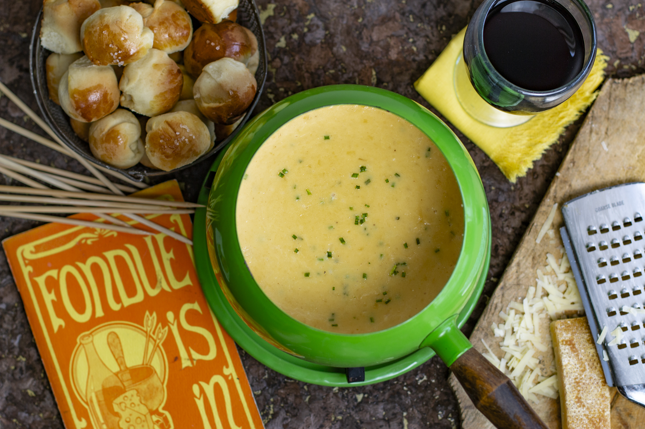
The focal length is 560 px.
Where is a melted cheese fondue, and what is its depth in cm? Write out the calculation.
Pixel: (350, 218)
Edge pixels: (280, 128), (420, 310)
Apparent size = sqrt((420 - 280)**2 + (310 - 128)**2) = 230 px
Actual size ~ 16.2 cm
Distance = focal length * actual size / apparent size = 560 * 16.2 / 230 = 39.4 cm
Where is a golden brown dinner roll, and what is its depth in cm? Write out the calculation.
Pixel: (115, 36)
Edge pixels: (81, 37), (153, 35)
Apparent size = sqrt((153 - 81)**2 + (37 - 35)**2) = 72 px
Actual size ~ 5.2 cm
Distance = focal length * actual size / apparent size = 560 * 5.2 / 72 = 40.4 cm
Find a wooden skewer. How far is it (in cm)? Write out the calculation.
Pixel: (68, 174)
Edge pixels: (4, 156), (136, 191)
Apparent size = sqrt((136 - 4)**2 + (191 - 156)**2) = 137 px
Actual size ~ 11.1 cm
Distance = focal length * actual size / apparent size = 560 * 11.1 / 137 = 45.4 cm
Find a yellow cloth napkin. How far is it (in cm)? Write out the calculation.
Pixel: (507, 139)
Edge pixels: (414, 86), (569, 123)
Apparent size = sqrt((569 - 414)**2 + (123 - 86)**2) = 159 px
Actual size ~ 13.6 cm
Distance = focal length * actual size / apparent size = 560 * 13.6 / 159 = 47.9 cm
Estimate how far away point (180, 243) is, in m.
0.477
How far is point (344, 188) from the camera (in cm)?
39.9
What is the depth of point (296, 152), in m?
0.393
